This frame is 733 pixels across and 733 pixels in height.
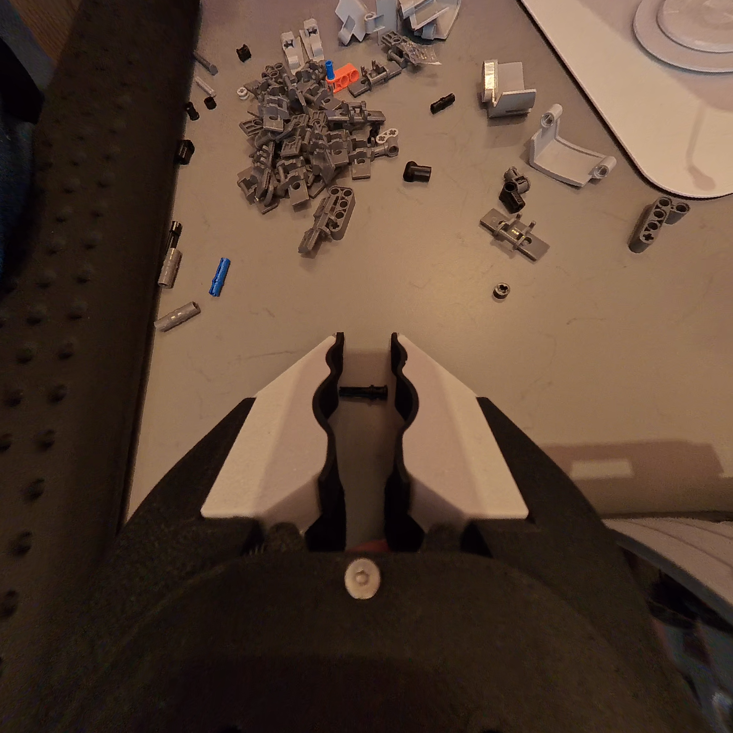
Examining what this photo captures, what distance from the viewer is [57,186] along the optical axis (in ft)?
0.62

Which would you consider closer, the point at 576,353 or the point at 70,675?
the point at 70,675

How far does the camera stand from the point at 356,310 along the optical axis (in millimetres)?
170

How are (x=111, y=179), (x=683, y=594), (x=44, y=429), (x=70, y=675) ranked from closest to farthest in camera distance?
1. (x=70, y=675)
2. (x=683, y=594)
3. (x=44, y=429)
4. (x=111, y=179)

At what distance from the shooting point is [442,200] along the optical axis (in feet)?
0.60

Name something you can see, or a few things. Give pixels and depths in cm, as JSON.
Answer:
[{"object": "blue pin", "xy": [219, 276], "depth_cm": 17.9}, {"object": "thin black pin", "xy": [364, 390], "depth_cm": 15.2}]

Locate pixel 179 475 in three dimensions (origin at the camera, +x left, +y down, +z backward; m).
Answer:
(0.042, 0.025, -0.070)

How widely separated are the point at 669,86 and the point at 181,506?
31.6 cm

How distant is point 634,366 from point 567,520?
0.12 metres

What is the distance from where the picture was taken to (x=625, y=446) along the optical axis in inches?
5.35

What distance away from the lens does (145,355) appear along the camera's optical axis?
6.91 inches

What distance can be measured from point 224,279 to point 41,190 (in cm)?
13.0

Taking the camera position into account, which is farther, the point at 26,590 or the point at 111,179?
the point at 111,179

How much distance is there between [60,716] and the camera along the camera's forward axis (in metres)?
0.04

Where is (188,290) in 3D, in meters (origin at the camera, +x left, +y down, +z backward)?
(0.107, -0.046, -0.185)

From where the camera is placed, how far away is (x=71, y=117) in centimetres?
20.7

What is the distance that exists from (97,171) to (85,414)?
0.501 feet

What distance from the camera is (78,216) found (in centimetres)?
18.1
